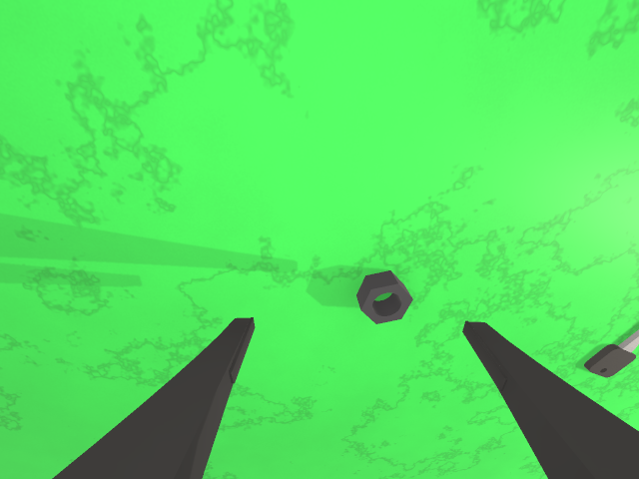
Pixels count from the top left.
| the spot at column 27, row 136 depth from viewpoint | 0.080 m |
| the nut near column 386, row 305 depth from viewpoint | 0.115 m |
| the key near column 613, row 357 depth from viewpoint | 0.144 m |
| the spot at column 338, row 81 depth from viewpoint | 0.079 m |
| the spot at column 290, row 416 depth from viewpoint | 0.153 m |
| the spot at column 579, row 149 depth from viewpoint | 0.094 m |
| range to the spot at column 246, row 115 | 0.082 m |
